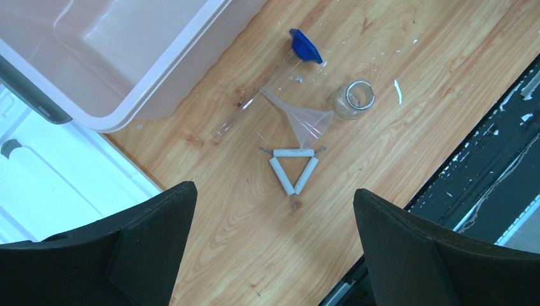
[request] Is a 7.6 cm forward movement of the gripper going to overshoot the funnel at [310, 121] with the fingertips? Return a boolean.
[reply] false
[request] Given a maximum fingertip travel of 26 cm, is the small jar out of reach of the gripper? Return a boolean.
[reply] false
[request] Is moving the gripper left a move away from the funnel? Return a boolean.
[reply] true
